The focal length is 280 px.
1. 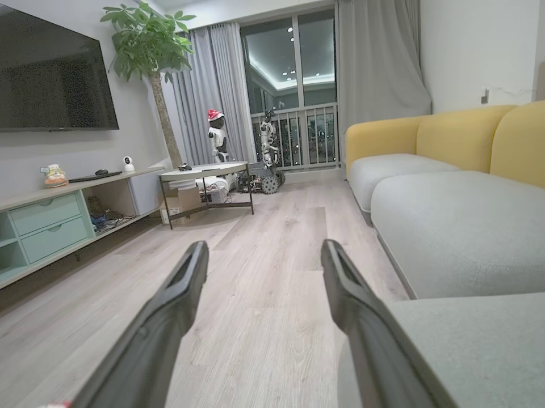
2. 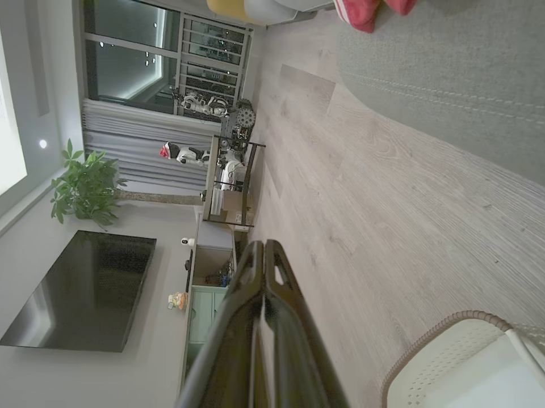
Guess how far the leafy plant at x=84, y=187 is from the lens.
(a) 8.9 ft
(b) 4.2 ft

(a) 8.9 ft

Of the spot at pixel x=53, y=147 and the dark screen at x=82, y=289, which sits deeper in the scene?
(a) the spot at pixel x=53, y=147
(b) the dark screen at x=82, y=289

(a) the spot at pixel x=53, y=147

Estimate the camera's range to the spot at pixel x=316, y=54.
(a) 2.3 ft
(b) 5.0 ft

(b) 5.0 ft

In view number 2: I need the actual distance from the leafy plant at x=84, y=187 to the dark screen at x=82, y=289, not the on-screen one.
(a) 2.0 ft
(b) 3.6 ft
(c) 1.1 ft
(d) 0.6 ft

(b) 3.6 ft

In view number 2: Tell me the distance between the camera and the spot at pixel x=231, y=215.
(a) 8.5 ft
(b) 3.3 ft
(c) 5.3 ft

(a) 8.5 ft

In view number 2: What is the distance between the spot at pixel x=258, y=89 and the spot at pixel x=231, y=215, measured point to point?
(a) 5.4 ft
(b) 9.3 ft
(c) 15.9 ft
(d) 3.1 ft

(a) 5.4 ft

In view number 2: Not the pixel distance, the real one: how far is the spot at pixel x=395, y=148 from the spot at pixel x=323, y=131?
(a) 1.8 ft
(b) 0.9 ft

(a) 1.8 ft

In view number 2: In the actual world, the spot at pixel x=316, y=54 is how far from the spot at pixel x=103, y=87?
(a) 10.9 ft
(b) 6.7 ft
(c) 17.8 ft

(a) 10.9 ft

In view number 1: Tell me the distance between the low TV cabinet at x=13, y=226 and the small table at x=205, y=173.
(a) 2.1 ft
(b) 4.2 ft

(b) 4.2 ft

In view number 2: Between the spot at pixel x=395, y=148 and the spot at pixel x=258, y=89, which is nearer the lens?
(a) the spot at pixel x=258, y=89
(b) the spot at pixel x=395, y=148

(b) the spot at pixel x=395, y=148

